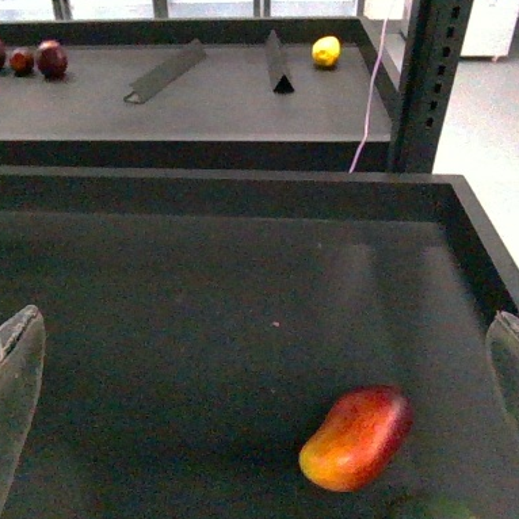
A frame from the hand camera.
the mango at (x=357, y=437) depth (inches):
18
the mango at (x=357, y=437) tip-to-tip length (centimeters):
11
